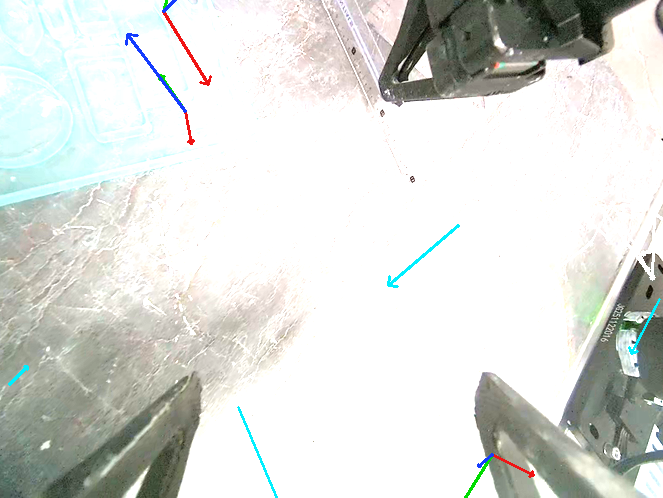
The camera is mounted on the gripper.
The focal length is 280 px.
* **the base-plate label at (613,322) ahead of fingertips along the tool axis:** 5.0 inches
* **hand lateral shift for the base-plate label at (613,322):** right 9.6 inches
